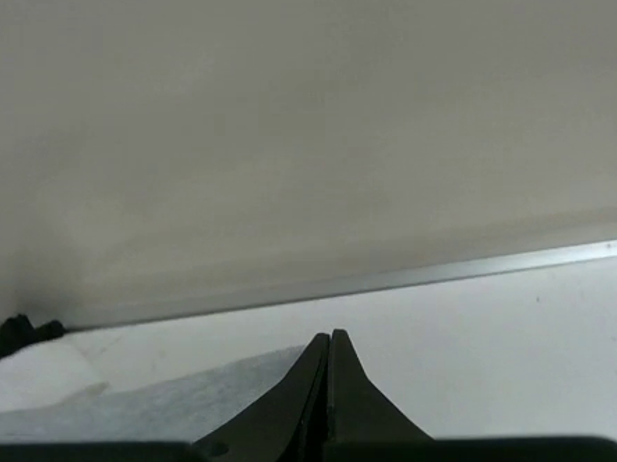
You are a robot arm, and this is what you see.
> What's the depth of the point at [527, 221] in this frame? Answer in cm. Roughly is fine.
53 cm
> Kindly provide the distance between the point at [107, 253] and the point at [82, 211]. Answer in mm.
86 mm
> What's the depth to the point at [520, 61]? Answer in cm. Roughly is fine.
37 cm
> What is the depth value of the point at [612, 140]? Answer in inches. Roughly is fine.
17 in
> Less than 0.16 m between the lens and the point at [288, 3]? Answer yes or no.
no
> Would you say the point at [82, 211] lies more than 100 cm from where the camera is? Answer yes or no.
no
